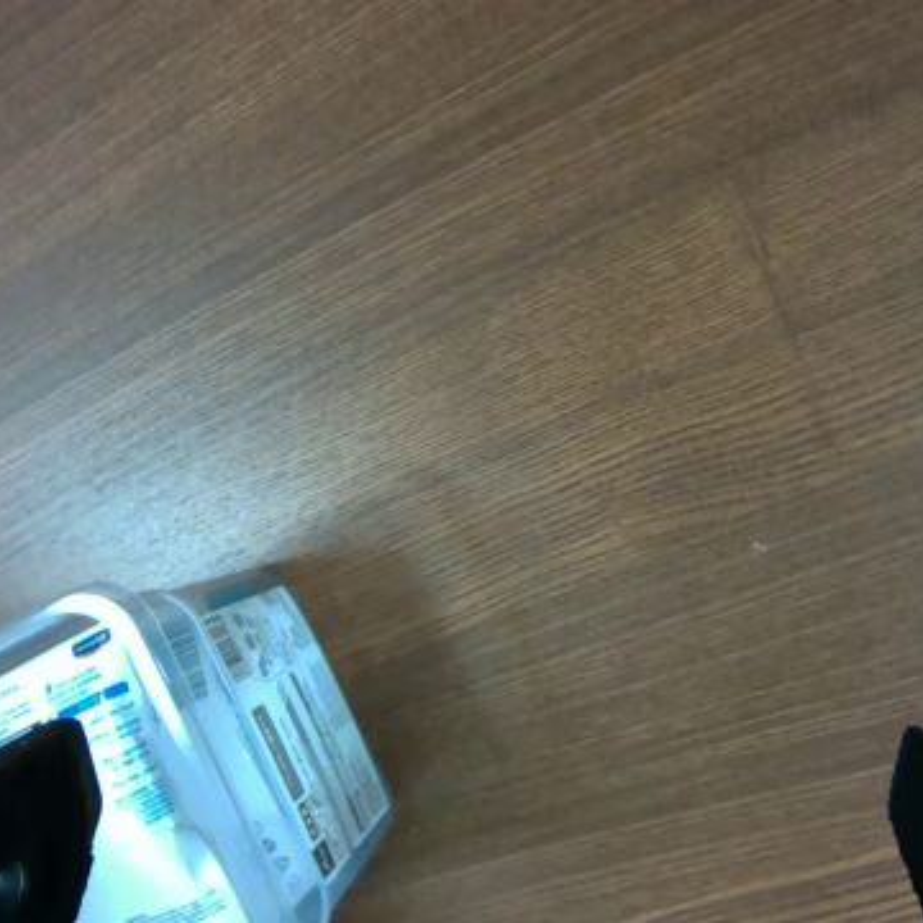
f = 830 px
gripper-frame in-plane fingertip move to the container at pixel (247,803): 3.0 in left / 4.6 in down
gripper approach distance the container at pixel (247,803): 4.0 in
